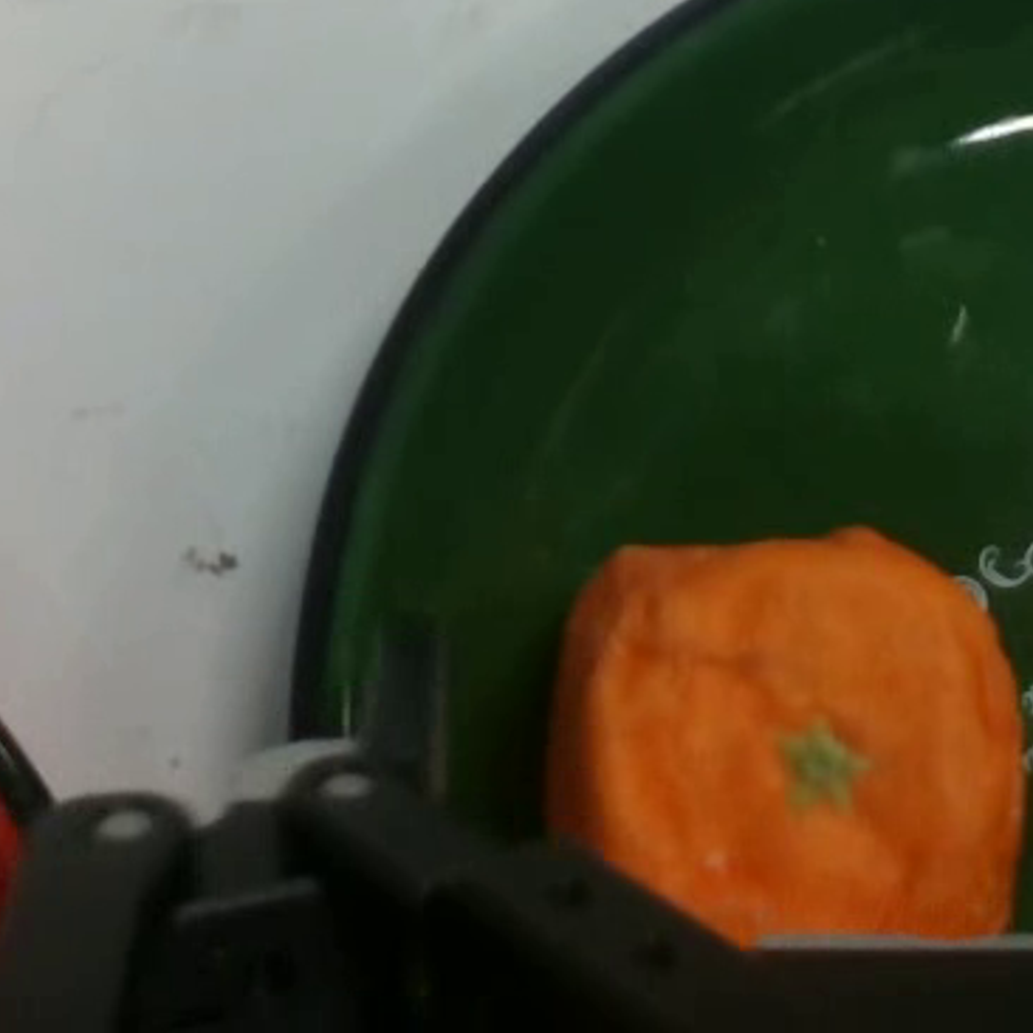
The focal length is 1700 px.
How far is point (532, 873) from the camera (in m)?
0.114
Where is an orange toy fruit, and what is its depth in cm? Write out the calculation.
Position in the image: (786, 718)
Opposite edges: (552, 741), (1020, 729)
Apparent size = √((1020 - 552)² + (741 - 729)²) = 468 px
Real size ≈ 5.5 cm
Depth = focal length × real size / apparent size = 1700 × 5.5 / 468 = 20.0 cm
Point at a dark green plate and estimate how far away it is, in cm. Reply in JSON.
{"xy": [986, 235], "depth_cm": 24.6}
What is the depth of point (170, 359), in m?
0.253
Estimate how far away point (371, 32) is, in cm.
26.4
